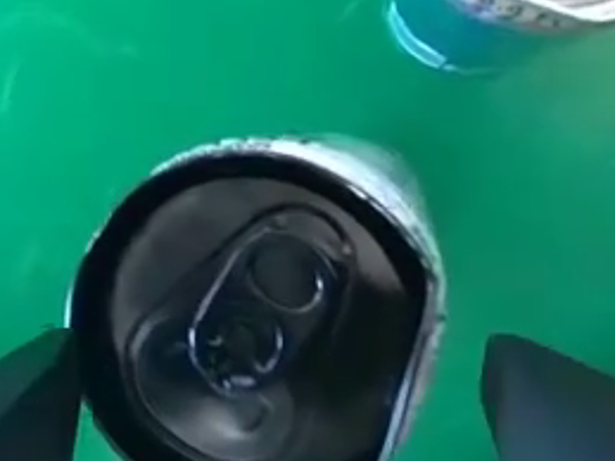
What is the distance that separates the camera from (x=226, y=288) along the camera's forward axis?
0.109m

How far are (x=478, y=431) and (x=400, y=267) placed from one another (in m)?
0.174

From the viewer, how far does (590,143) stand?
24.8 centimetres

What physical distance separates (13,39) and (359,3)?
4.72 inches

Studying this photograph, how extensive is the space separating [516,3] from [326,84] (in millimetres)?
137

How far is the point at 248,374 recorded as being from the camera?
0.361ft

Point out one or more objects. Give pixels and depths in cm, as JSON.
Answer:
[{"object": "black-topped can", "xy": [255, 362], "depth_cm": 11.0}]

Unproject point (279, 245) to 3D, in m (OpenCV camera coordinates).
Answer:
(-0.004, 0.002, 0.109)

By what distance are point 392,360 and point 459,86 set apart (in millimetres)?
155

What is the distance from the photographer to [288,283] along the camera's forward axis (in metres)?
0.109

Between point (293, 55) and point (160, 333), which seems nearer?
point (160, 333)

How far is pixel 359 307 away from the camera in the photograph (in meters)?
0.111

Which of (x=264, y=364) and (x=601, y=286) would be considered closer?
(x=264, y=364)

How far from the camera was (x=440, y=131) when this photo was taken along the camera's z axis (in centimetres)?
25.1

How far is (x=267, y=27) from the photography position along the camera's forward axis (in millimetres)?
251

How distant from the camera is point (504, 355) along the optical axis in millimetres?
105

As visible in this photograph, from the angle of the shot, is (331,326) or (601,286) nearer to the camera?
(331,326)

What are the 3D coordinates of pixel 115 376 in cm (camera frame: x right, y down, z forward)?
(-2.9, 2.2, 11.1)
